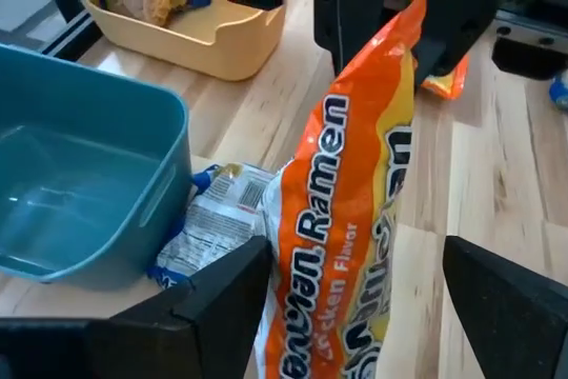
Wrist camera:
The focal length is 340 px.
[request] To blur out the part of the teal bin @ x=55, y=200 for privacy, which half of the image can stay sharp, right or left?
[reply] right
[request] First claim: the orange packet @ x=344, y=200 is not nearer the camera than the blue-and-yellow packet @ x=219, y=211. Second claim: the blue-and-yellow packet @ x=219, y=211 is not nearer the camera than the orange packet @ x=344, y=200. Which is mistaken, the second claim or the first claim?
[reply] the first claim
[request] Suppose the camera faces due south. Is the blue-and-yellow packet @ x=219, y=211 on the east or west side of the orange packet @ x=344, y=200?
[reply] east
[request] To push the teal bin @ x=55, y=200 out of the shot without it ever being centred, should the camera turn left or right?
[reply] right
[request] Wiping the photo from its left edge toward its right edge, which gets reached sooner, the blue-and-yellow packet @ x=219, y=211 or the orange packet @ x=344, y=200?
[reply] the blue-and-yellow packet
[request] Relative to the blue-and-yellow packet @ x=219, y=211, does the orange packet @ x=344, y=200 belong to the foreground or the background of the shot?
[reply] the foreground
